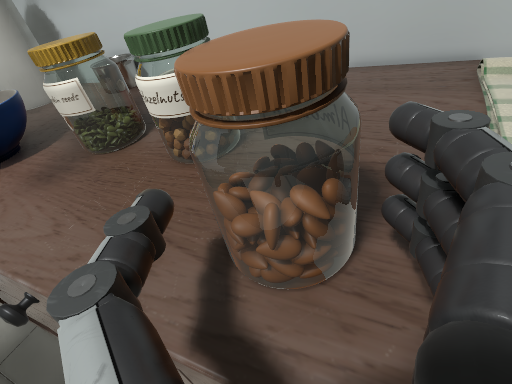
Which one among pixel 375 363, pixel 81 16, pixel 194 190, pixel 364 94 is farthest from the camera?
pixel 81 16

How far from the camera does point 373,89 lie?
0.333 meters

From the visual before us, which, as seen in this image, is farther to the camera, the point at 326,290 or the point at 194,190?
the point at 194,190

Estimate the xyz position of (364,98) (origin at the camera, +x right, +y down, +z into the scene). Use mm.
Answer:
(124, -107, 319)

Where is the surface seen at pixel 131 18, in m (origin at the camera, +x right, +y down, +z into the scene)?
(-0.226, -0.315, 0.506)

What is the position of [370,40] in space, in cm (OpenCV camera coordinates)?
(15.5, -20.6, 37.9)

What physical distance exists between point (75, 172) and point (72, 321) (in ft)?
0.932

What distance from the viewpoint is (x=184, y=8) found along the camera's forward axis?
45.4cm

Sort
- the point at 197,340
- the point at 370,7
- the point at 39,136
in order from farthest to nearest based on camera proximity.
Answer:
1. the point at 39,136
2. the point at 370,7
3. the point at 197,340

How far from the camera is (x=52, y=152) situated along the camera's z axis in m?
0.370

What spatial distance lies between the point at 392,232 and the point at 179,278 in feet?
0.439

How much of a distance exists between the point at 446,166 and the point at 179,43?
0.672 ft

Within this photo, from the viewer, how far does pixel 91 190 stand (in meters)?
0.275

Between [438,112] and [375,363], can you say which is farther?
[375,363]

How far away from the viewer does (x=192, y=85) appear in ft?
0.315

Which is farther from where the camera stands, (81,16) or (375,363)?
(81,16)

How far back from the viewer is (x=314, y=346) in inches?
5.08

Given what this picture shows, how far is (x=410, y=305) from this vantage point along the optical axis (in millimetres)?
135

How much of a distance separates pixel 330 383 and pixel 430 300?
0.206ft

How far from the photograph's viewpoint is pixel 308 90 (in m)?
0.091

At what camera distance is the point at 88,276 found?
3.54 inches

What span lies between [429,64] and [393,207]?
1.069 feet

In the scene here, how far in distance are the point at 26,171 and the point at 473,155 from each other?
0.428 metres
